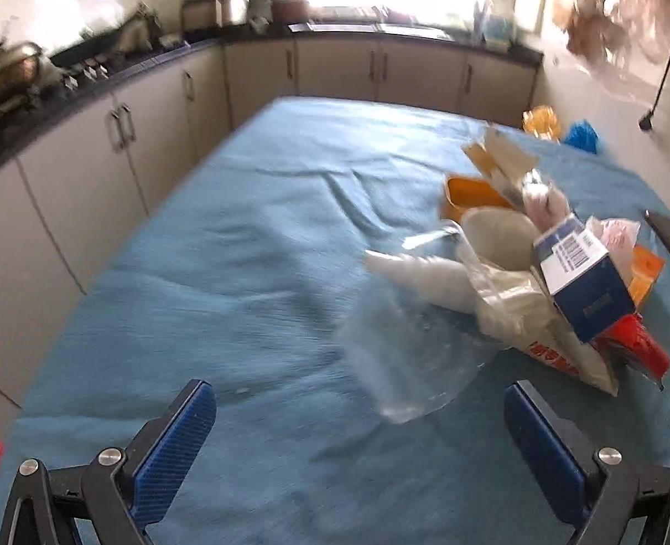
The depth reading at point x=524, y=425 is 8.2 cm.
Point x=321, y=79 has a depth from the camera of 134.8 cm.
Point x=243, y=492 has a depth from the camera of 12.8 cm.
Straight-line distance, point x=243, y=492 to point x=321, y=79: 155.3 cm.
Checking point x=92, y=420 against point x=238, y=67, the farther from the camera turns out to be point x=238, y=67.
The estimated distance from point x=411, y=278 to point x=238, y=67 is 157.2 cm.
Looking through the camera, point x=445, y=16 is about 143.3 cm away.
